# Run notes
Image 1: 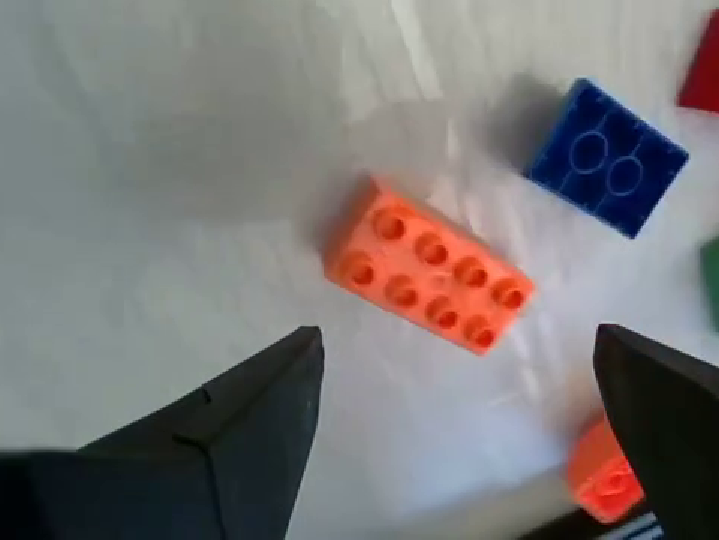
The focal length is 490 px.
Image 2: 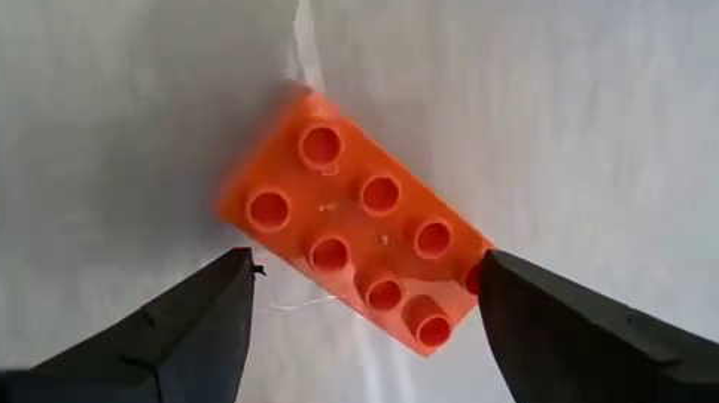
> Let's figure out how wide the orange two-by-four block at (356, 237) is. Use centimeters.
2.9 cm.
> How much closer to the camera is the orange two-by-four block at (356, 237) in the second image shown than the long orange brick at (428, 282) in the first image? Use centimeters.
5.4 cm.
